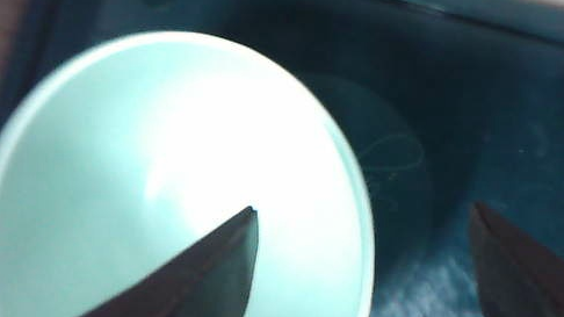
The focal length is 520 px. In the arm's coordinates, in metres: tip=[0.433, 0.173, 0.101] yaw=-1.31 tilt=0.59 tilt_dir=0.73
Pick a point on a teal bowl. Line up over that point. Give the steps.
Teal bowl: at (159, 132)
Where the gripper would land: (376, 217)
Gap right in the image ~ -0.086 m
Gap up in the image ~ 0.025 m
Image right, in the arm's axes = (cos(yaw), sin(yaw)) = (cos(-1.31), sin(-1.31)) = (0.258, -0.966)
Image up, in the arm's axes = (-sin(yaw), cos(yaw)) = (0.966, 0.258)
Move = gap right * image right + gap up * image up = -0.086 * (0.258, -0.966) + 0.025 * (0.966, 0.258) = (0.002, 0.090) m
Goal = tip + move = (0.433, 0.173) + (0.002, 0.090) = (0.435, 0.263) m
Distance to move = sqrt(0.002**2 + 0.090**2) = 0.090 m
Lined up before moving (within 0.02 m)? 0.090 >= 0.02, so no
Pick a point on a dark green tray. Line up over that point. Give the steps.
Dark green tray: at (562, 117)
Where the gripper would land: (376, 217)
Gap right in the image ~ 0.049 m
Gap up in the image ~ 0.030 m
Image right, in the arm's axes = (cos(yaw), sin(yaw)) = (cos(-1.31), sin(-1.31)) = (0.258, -0.966)
Image up, in the arm's axes = (-sin(yaw), cos(yaw)) = (0.966, 0.258)
Move = gap right * image right + gap up * image up = 0.049 * (0.258, -0.966) + 0.030 * (0.966, 0.258) = (0.042, -0.040) m
Goal = tip + move = (0.433, 0.173) + (0.042, -0.040) = (0.475, 0.133) m
Distance to move = sqrt(0.042**2 + (-0.040)**2) = 0.058 m
Lined up before moving (within 0.02 m)? 0.058 >= 0.02, so no
